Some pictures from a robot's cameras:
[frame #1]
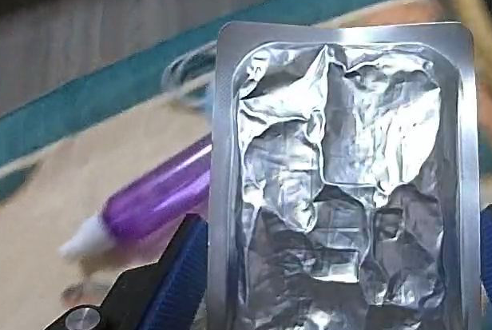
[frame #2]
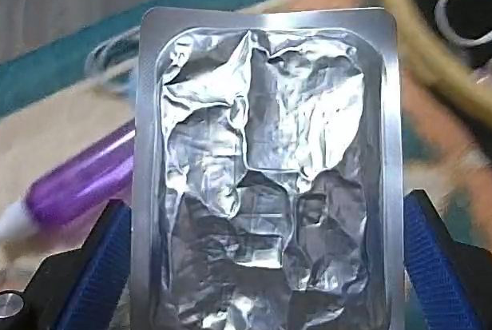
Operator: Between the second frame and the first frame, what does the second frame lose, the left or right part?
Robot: left
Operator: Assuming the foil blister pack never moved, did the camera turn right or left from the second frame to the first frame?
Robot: left
